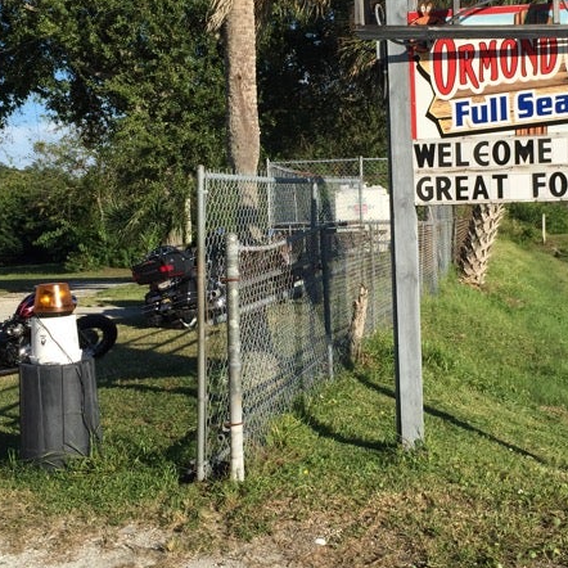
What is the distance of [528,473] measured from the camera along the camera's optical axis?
5.67 metres

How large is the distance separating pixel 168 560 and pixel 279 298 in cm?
277

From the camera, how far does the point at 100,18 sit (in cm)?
1714

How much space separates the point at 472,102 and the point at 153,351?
5.81 metres

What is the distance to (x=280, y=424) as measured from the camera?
6399 mm

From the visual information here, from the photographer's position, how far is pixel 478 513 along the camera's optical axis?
494cm

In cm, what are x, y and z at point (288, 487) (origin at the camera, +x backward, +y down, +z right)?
(-537, 118, 3)

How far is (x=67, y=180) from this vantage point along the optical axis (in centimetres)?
2981

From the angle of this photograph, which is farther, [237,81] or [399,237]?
[237,81]

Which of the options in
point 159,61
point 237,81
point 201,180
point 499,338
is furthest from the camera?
point 159,61

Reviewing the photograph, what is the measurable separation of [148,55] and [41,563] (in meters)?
14.3

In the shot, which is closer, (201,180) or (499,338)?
(201,180)

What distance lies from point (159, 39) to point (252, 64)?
9.25m

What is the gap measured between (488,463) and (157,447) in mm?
2199

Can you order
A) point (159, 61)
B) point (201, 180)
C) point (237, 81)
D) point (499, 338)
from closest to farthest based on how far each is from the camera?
point (201, 180) → point (237, 81) → point (499, 338) → point (159, 61)

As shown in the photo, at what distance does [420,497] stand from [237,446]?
1.10m

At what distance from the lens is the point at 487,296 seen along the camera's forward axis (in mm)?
16342

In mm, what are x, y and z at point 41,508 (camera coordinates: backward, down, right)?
(-5300, 1261, -1359)

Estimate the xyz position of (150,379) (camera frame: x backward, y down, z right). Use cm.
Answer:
(-881, 91, -126)

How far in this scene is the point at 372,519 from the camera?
16.2 feet

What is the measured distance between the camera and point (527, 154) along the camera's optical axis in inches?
234

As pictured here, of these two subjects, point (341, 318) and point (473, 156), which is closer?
point (473, 156)

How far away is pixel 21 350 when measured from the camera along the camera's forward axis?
351 inches
